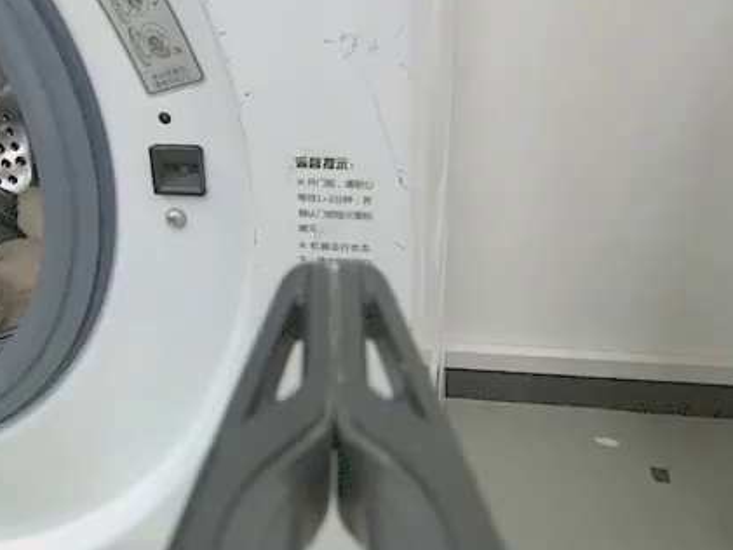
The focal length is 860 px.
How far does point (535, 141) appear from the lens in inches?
33.67

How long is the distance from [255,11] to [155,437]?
223 mm

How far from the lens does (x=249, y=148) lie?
0.32 meters

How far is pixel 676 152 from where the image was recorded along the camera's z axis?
2.747 ft

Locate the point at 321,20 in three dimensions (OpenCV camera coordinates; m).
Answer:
(-0.016, -0.089, 0.295)

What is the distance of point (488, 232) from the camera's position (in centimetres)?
91.0

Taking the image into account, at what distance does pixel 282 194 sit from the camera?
0.33 meters

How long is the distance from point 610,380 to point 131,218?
71.7cm

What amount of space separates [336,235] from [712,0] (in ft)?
1.93

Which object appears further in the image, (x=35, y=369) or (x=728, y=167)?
(x=728, y=167)

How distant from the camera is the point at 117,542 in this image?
43.1cm

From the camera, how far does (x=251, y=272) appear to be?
0.35 meters

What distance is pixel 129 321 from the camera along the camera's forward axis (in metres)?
0.39

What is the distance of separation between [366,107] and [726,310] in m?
0.71

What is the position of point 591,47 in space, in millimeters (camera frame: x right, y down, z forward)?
(209, -213, 804)

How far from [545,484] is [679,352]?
8.17 inches

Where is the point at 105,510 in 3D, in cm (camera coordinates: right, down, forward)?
(-13.6, 12.3, 44.5)

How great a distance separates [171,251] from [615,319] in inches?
26.13

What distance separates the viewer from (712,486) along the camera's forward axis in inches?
34.47
